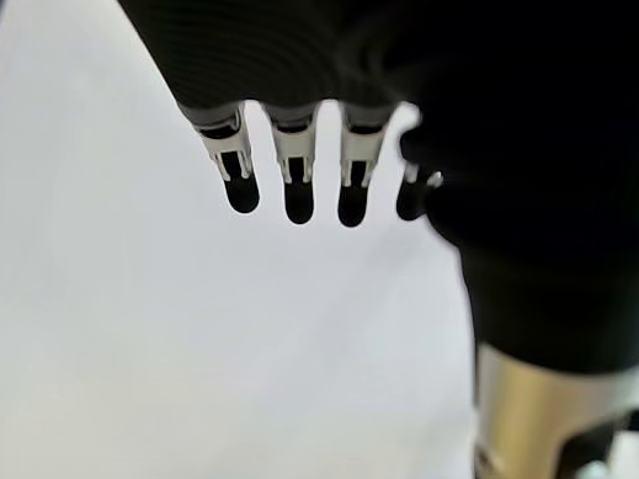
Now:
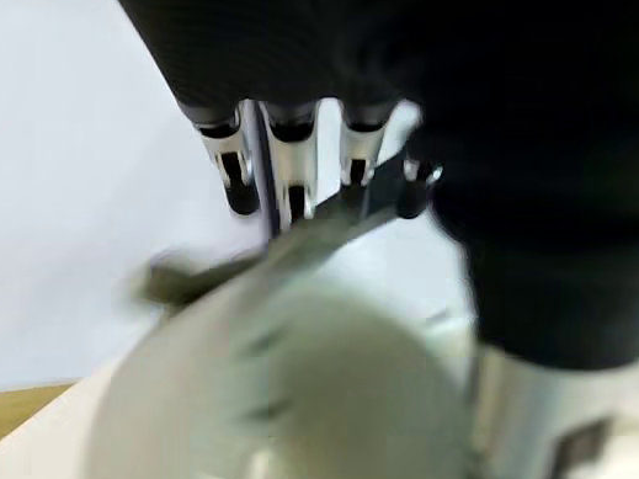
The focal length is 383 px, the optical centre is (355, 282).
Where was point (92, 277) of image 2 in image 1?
hidden
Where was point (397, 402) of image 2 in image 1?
out of view
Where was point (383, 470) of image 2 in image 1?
out of view
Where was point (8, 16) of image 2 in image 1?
[443, 312]
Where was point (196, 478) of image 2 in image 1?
out of view
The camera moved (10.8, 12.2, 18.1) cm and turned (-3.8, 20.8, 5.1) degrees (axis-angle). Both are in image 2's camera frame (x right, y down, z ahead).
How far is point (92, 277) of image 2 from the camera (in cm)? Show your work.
In image 1: hidden, so can't triangulate
Depth ≈ 16.2 cm
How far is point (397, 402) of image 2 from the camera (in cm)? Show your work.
In image 1: out of view, so can't triangulate
Depth ≈ 9.9 cm
